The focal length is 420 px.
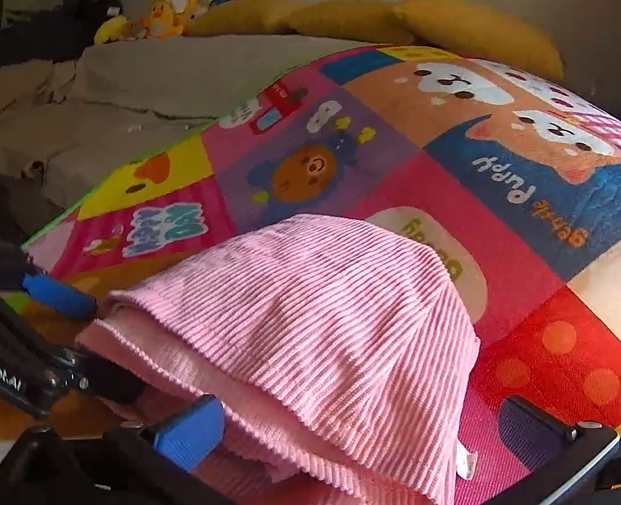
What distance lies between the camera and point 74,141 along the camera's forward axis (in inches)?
42.13

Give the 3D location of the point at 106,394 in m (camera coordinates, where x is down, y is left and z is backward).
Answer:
(0.065, 0.101, -0.180)

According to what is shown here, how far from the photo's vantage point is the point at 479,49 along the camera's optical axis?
2.620ft

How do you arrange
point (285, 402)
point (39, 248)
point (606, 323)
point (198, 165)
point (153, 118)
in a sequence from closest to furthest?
point (285, 402) → point (606, 323) → point (39, 248) → point (198, 165) → point (153, 118)

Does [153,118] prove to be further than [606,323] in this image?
Yes

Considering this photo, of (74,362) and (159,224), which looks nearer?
(74,362)

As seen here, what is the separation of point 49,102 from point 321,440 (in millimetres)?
2128

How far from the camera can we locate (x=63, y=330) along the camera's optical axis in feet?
0.860

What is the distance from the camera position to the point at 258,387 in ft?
0.532

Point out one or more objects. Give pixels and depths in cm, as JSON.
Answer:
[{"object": "beige cover", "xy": [89, 102], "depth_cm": 148.6}]

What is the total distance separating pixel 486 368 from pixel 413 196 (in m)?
0.173

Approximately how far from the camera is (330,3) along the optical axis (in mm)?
1058

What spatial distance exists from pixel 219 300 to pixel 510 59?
86.5 centimetres

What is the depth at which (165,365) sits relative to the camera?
0.563 feet

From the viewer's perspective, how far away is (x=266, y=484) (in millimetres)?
160

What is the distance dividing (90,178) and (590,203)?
0.914 metres

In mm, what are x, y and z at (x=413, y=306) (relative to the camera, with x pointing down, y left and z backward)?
(27, -52, -208)

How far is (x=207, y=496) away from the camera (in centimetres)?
6.1
